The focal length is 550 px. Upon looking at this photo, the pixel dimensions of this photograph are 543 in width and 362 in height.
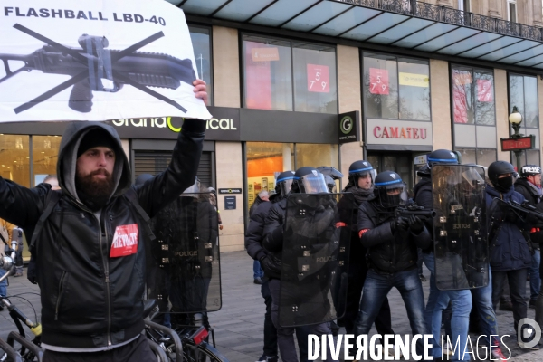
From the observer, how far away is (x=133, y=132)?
14578mm

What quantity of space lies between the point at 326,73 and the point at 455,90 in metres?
6.41

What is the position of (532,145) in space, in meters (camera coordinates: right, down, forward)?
(6.76, -0.93, 14.25)

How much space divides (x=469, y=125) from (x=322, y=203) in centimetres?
1924

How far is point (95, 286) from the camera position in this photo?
2.39 meters

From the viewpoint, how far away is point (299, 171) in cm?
477

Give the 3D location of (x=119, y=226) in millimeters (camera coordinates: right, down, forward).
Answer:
(-704, 211, 2541)

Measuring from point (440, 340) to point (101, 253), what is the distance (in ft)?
12.1

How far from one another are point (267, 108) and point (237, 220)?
143 inches

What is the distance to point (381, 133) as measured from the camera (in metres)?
19.4

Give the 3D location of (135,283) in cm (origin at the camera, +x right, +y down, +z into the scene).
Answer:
(-63, 47, 253)

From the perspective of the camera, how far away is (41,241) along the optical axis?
8.01ft

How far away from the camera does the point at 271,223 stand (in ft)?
16.0

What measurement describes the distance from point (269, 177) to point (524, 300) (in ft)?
38.2

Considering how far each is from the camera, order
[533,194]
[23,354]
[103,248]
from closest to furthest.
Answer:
1. [103,248]
2. [23,354]
3. [533,194]

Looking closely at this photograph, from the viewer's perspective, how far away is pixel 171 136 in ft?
49.9

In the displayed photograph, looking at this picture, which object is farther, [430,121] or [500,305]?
[430,121]

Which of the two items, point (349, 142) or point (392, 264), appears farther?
point (349, 142)

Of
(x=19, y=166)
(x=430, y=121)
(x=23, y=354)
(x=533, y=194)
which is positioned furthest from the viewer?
(x=430, y=121)

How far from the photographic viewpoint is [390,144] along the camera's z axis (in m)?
19.6

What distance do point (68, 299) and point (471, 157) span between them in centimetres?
2200

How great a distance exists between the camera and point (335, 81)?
18641mm

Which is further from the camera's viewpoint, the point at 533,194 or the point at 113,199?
the point at 533,194
